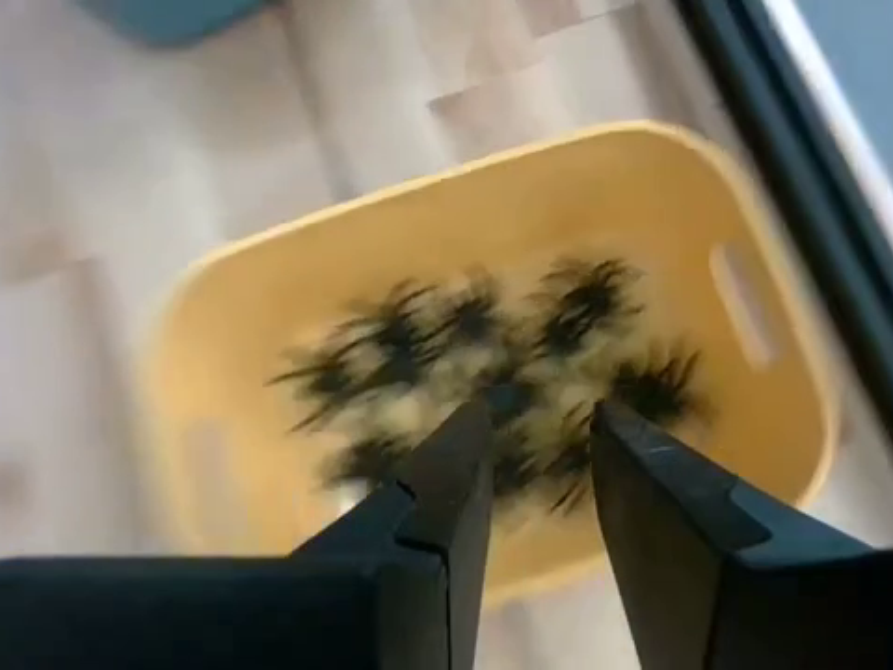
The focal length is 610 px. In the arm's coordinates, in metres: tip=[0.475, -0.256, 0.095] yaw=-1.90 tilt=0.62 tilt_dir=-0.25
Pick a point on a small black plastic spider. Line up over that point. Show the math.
Small black plastic spider: pixel (365, 464)
Where the gripper would land: (547, 463)
Offset right in the picture ≈ -0.058 m
Offset up in the picture ≈ -0.001 m
Picture right, in the arm's axes = (cos(yaw), sin(yaw)) = (cos(-1.90), sin(-1.90)) = (-0.323, -0.946)
Picture up, in the arm's axes = (-sin(yaw), cos(yaw)) = (0.946, -0.323)
Move = offset right × picture right + offset up × picture up = -0.058 × (-0.323, -0.946) + (-0.001) × (0.946, -0.323) = (0.018, 0.055) m
New position = tip + move = (0.475, -0.256) + (0.018, 0.055) = (0.493, -0.201) m
Distance to move = √(0.018² + 0.055²) = 0.058 m
Lined up before the move (within 0.02 m)? 0.058 ≥ 0.02, so no
